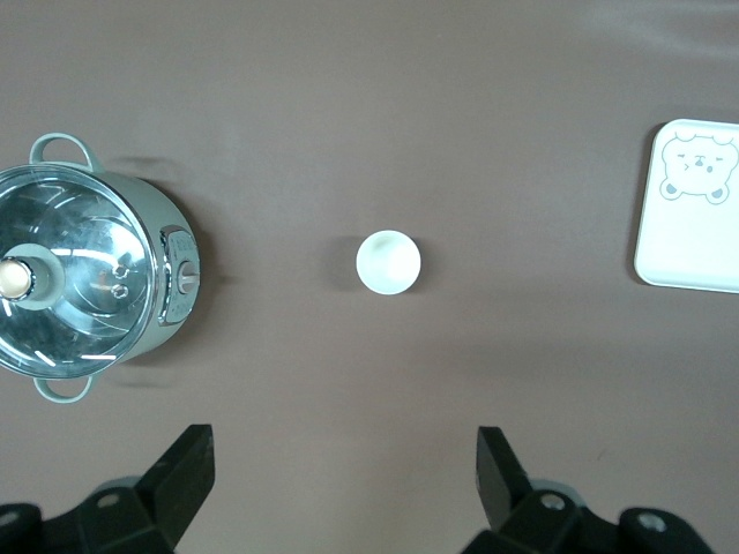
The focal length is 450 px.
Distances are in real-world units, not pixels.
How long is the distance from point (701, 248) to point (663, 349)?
0.147 m

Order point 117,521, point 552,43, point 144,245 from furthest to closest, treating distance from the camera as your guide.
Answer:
point 552,43, point 144,245, point 117,521

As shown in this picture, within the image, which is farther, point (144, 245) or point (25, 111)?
point (25, 111)

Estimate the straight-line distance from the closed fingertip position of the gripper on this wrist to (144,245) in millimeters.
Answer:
418

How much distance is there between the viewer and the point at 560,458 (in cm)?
64.5

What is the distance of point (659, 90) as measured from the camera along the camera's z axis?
0.590 meters

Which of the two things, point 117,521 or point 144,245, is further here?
point 144,245

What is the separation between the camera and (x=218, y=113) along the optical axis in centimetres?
60.3

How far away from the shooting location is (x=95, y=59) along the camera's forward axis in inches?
23.55

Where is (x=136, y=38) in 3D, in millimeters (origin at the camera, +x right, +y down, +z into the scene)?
(-317, -327, 595)

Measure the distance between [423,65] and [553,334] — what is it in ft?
1.341

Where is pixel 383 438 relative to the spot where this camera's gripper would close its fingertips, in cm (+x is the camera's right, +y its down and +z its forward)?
(2.6, 16.4, 48.3)

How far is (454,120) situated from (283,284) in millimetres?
323

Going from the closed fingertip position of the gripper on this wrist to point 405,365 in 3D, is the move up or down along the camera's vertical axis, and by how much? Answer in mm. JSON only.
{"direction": "down", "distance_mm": 56}

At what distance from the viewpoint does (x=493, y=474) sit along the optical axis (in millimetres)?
127

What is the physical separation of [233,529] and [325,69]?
674 millimetres

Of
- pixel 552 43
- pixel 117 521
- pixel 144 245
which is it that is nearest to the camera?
pixel 117 521

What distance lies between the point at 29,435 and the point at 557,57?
36.18 inches

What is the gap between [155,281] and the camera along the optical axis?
1.622 ft

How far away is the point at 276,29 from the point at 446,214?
33.4cm

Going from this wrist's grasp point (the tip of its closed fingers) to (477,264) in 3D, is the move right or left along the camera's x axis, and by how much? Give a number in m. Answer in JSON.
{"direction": "right", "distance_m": 0.154}

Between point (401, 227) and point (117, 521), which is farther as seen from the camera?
point (401, 227)

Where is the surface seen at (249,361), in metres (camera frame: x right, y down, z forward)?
(-0.176, 0.114, 0.638)

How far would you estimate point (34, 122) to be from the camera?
0.608 metres

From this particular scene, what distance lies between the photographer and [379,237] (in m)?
0.543

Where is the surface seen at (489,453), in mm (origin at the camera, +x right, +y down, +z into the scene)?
(35, 51, 133)

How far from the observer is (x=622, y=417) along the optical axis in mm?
637
